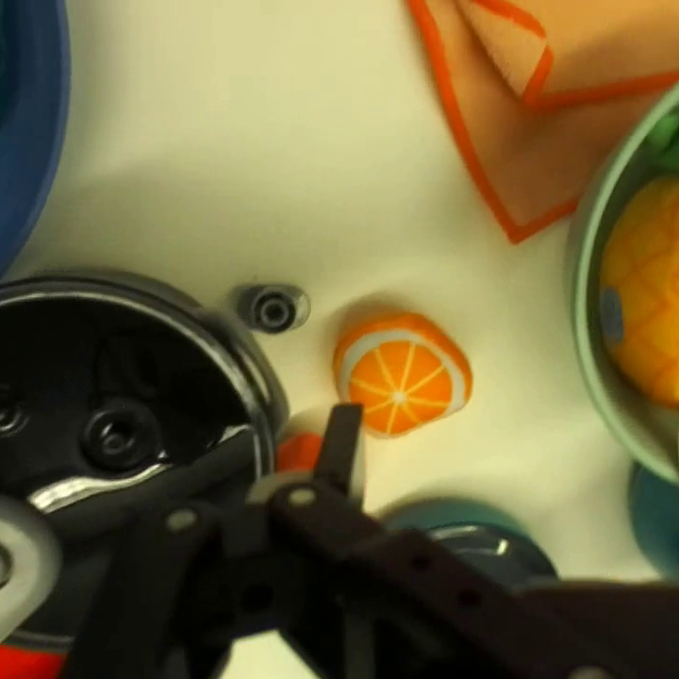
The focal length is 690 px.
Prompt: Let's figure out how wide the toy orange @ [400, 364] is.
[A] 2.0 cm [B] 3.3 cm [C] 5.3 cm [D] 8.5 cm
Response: [C]

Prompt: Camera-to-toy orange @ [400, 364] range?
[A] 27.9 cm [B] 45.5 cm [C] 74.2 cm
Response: [A]

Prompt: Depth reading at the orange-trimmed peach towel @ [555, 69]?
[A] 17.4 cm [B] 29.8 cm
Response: [B]

